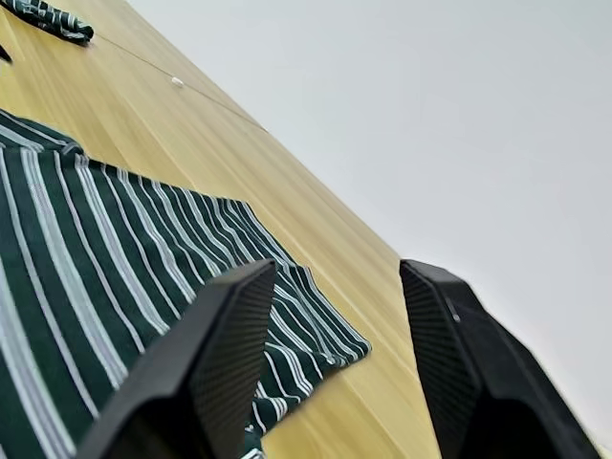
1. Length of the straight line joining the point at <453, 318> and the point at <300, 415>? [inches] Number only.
7.1
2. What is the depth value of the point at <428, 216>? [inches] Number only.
24.8
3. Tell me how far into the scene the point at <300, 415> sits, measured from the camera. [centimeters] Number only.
20.5
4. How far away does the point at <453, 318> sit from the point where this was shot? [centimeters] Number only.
6.3
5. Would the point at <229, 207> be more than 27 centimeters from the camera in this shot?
yes
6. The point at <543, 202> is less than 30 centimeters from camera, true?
no
